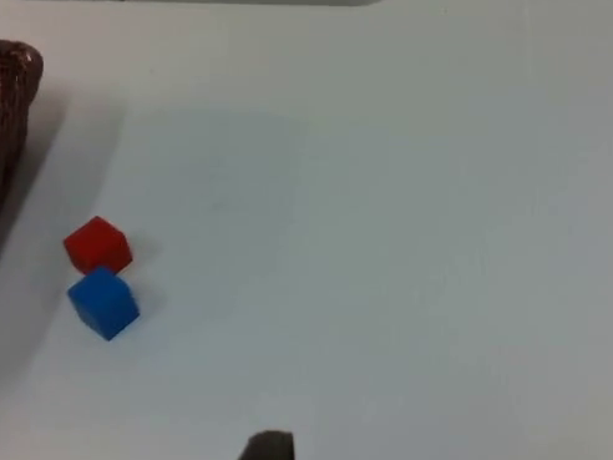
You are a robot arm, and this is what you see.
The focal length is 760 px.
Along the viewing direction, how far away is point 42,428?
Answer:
approximately 0.445 m
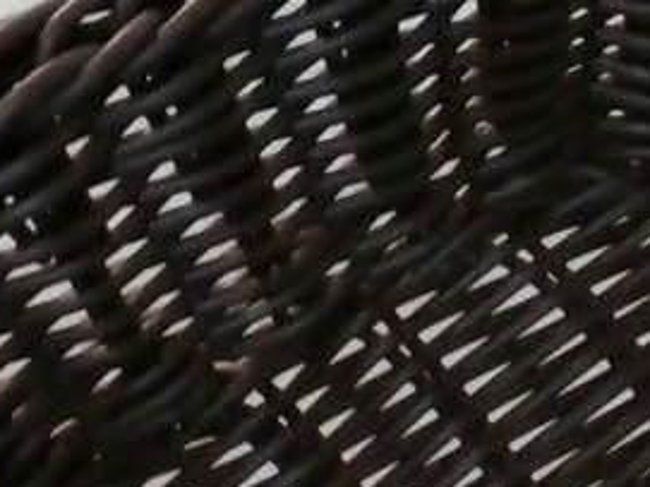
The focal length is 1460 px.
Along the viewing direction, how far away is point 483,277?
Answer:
approximately 0.336 m
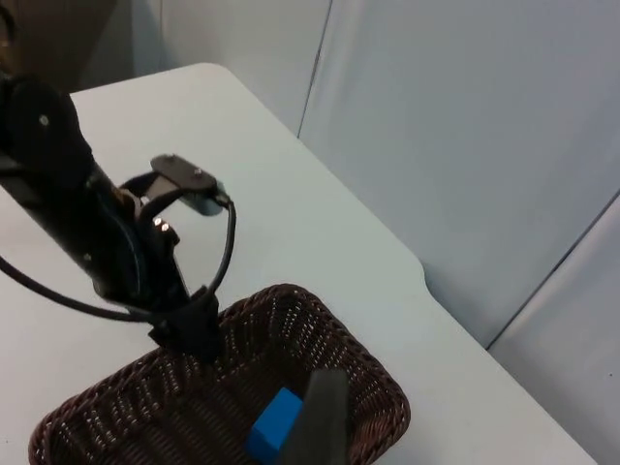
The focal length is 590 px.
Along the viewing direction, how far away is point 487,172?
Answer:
approximately 0.655 m
